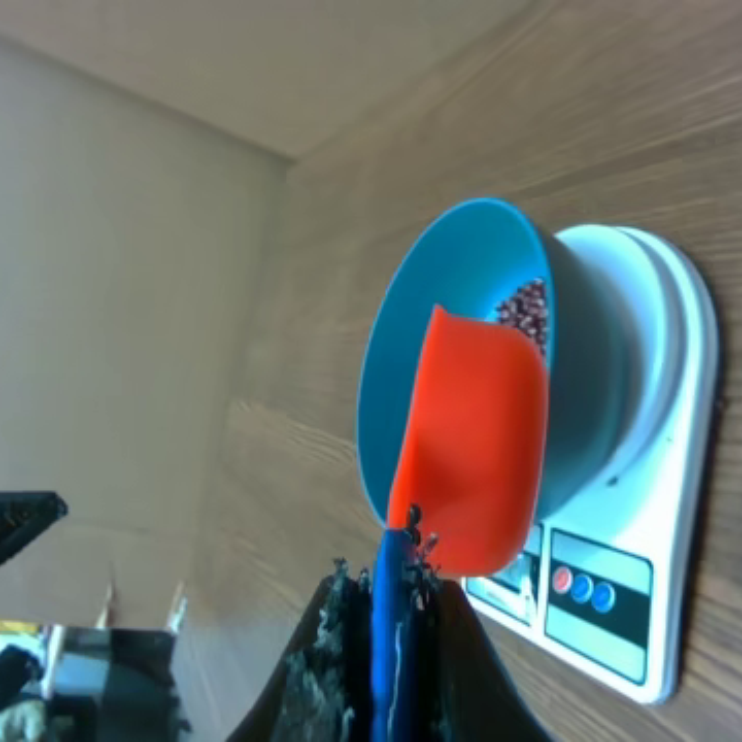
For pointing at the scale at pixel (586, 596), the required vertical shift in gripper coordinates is down.
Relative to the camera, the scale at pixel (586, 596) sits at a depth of 12.6 in.
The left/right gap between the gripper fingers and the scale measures 3.2 in to the right.
